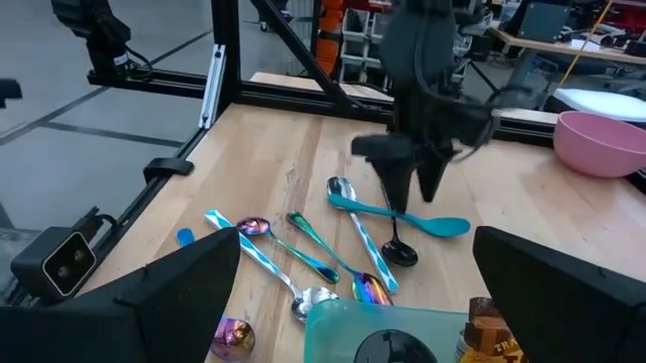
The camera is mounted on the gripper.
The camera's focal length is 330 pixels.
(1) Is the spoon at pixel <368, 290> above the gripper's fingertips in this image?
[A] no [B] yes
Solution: A
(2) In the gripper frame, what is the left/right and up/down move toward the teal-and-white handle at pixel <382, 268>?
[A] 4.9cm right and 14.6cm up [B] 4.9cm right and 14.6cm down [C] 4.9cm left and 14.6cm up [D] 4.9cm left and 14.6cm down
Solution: B
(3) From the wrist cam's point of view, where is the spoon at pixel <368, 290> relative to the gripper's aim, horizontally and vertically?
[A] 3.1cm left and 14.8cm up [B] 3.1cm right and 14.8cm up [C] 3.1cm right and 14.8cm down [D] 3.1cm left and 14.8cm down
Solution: C
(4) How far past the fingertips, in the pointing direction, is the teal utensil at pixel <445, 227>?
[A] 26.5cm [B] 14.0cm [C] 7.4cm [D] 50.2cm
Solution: A
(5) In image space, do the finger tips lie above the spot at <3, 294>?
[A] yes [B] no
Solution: A
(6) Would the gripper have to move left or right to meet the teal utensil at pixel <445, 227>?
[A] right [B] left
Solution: A
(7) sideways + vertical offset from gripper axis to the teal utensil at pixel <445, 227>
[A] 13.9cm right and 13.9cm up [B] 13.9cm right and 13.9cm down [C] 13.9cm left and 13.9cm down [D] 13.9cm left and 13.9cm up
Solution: B
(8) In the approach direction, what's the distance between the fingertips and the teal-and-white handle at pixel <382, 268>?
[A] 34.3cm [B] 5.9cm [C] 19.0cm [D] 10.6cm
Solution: C
